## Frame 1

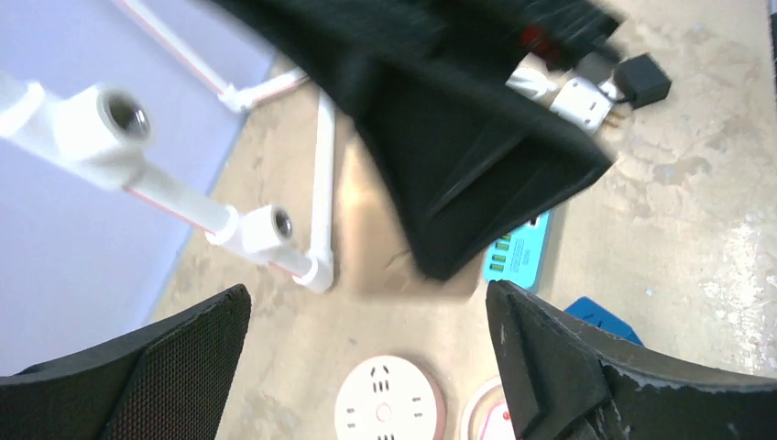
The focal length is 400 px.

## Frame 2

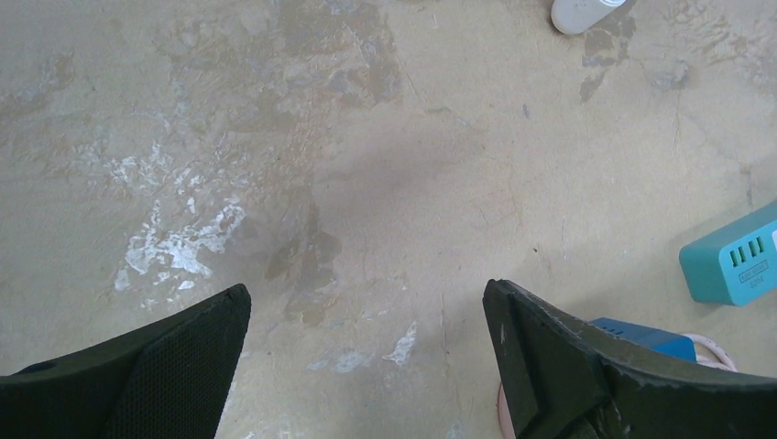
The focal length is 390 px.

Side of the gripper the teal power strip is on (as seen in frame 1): right
